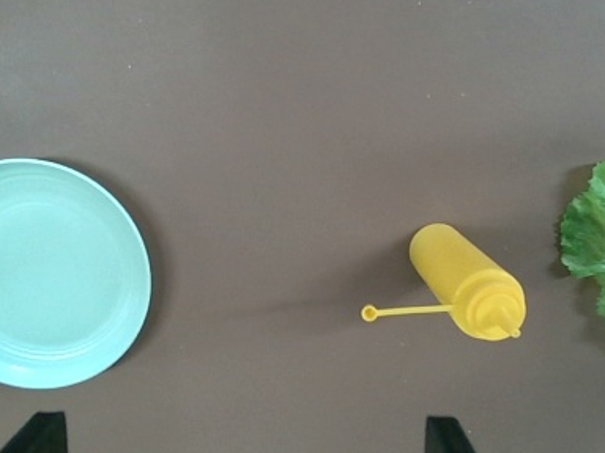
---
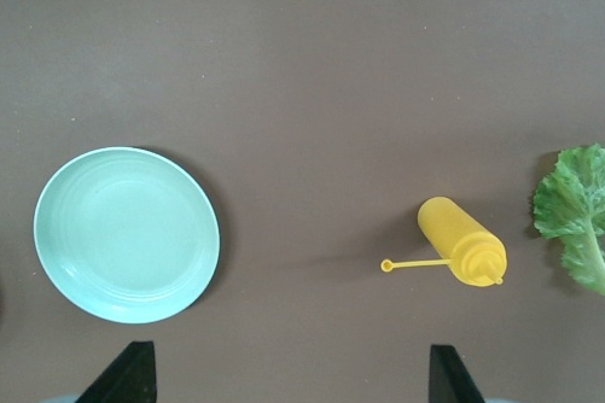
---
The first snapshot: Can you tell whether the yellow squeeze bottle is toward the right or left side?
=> right
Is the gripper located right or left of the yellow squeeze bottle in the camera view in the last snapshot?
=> left
